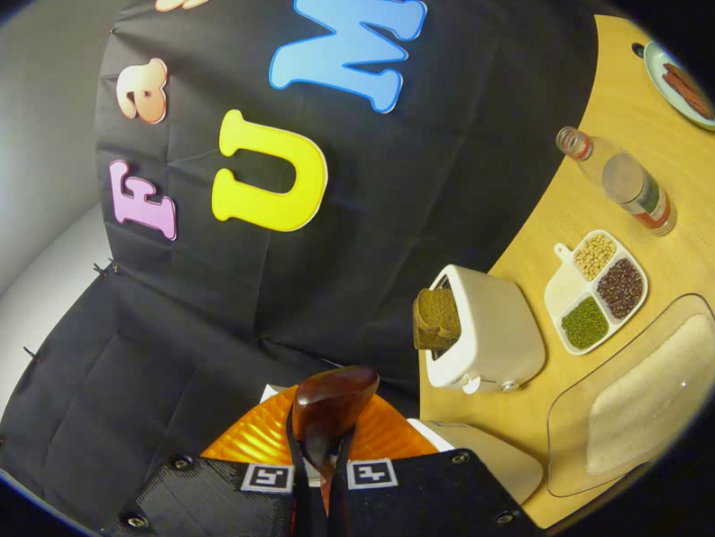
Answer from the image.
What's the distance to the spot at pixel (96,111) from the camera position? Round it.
about 55cm

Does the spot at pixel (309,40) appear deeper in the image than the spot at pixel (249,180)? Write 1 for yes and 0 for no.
0

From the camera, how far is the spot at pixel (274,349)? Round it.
about 95cm

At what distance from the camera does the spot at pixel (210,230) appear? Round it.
about 77cm

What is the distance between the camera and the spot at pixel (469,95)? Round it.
about 47cm

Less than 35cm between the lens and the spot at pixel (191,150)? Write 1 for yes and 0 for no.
0

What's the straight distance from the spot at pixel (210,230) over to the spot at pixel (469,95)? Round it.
about 80cm

